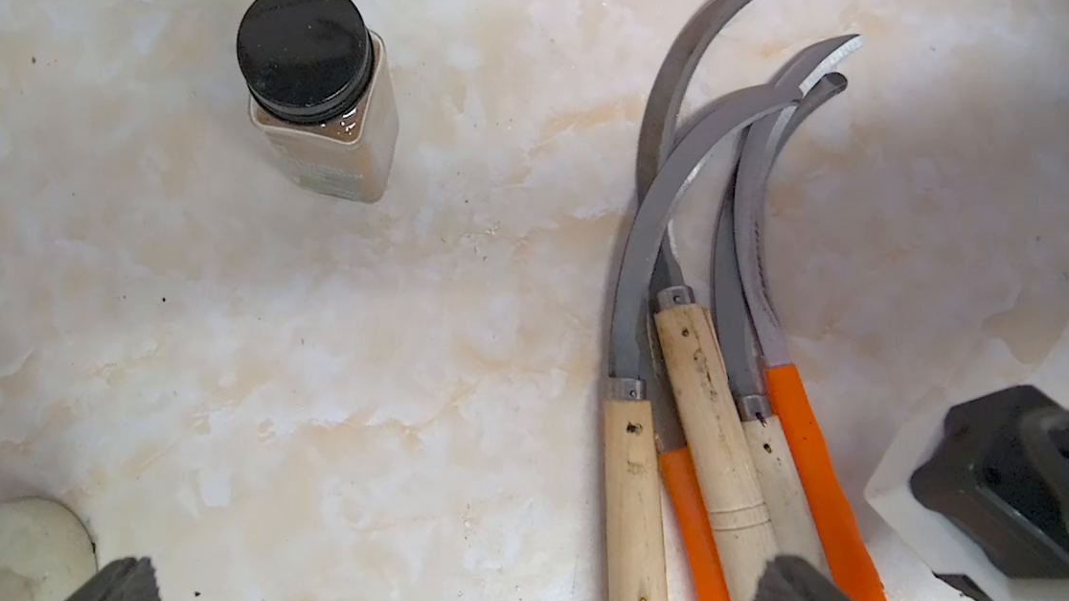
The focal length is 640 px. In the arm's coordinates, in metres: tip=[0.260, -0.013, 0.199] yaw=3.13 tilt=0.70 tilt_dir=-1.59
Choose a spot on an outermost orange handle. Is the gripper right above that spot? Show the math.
Outermost orange handle: pixel (847, 556)
Spot straight below the gripper: (446, 466)
Error right in the picture ≈ 0.162 m
Error up in the picture ≈ -0.032 m
Picture right, in the arm's axes = (cos(yaw), sin(yaw)) = (cos(3.13), sin(3.13)) = (-1.000, 0.012)
Picture up, in the arm's axes = (-sin(yaw), cos(yaw)) = (-0.012, -1.000)
Move = error right × picture right + error up × picture up = 0.162 × (-1.000, 0.012) + (-0.032) × (-0.012, -1.000) = (-0.162, 0.034) m
Goal = tip + move = (0.260, -0.013) + (-0.162, 0.034) = (0.098, 0.021) m
Distance to move = √((-0.162)² + 0.034²) = 0.166 m
Lined up (within 0.02 m)? 0.166 ≥ 0.02, so no
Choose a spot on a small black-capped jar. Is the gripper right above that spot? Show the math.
Small black-capped jar: pixel (310, 53)
Spot straight below the gripper: (446, 466)
Error right in the picture ≈ -0.042 m
Error up in the picture ≈ 0.126 m
Picture right, in the arm's axes = (cos(yaw), sin(yaw)) = (cos(3.13), sin(3.13)) = (-1.000, 0.012)
Picture up, in the arm's axes = (-sin(yaw), cos(yaw)) = (-0.012, -1.000)
Move = error right × picture right + error up × picture up = -0.042 × (-1.000, 0.012) + 0.126 × (-0.012, -1.000) = (0.040, -0.127) m
Goal = tip + move = (0.260, -0.013) + (0.040, -0.127) = (0.300, -0.140) m
Distance to move = √(0.040² + (-0.127)²) = 0.133 m
Lined up (within 0.02 m)? 0.133 ≥ 0.02, so no
